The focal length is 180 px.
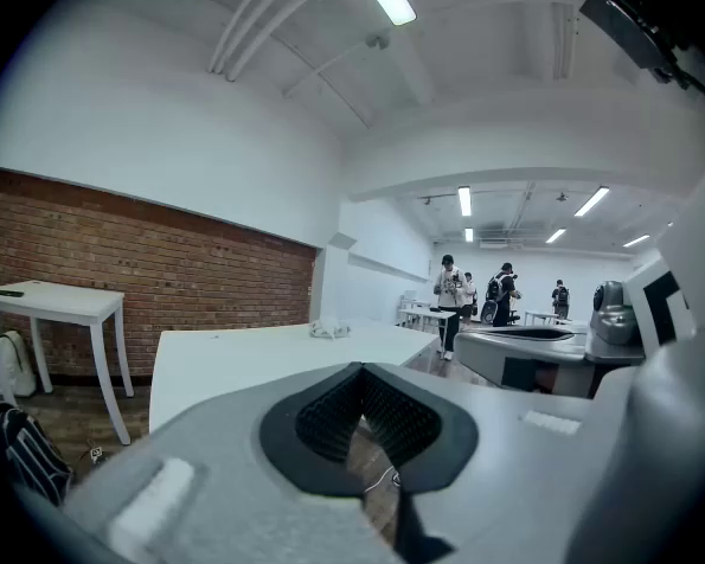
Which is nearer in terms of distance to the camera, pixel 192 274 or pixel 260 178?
pixel 192 274

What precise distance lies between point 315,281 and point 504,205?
453.4cm

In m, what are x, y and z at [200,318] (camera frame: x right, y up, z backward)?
(-1.281, -0.312, -1.242)

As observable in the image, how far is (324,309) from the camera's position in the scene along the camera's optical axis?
7.017ft

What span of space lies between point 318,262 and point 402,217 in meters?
2.69

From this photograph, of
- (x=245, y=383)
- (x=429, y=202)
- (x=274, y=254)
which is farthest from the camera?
(x=429, y=202)

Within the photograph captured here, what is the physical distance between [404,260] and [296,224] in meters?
2.98

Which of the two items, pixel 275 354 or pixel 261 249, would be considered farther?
pixel 261 249

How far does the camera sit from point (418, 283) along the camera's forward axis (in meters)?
5.51

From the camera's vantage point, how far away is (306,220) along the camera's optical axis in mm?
1879

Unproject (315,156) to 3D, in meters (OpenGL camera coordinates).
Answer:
(-0.446, 1.497, -1.855)

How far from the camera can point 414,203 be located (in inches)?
151.50

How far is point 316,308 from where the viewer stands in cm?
213.6

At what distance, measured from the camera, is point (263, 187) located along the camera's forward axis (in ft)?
4.74

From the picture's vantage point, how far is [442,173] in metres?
1.41

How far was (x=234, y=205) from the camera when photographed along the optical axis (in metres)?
1.27

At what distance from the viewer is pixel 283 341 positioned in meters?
0.66

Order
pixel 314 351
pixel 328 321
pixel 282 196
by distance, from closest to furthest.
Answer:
pixel 314 351 < pixel 328 321 < pixel 282 196

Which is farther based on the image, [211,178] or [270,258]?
[270,258]

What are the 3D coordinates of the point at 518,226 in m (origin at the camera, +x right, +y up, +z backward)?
(4.850, 1.595, -3.948)

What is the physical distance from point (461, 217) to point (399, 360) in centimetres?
506.8

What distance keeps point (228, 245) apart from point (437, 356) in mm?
3095

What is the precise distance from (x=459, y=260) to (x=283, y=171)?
5894 millimetres
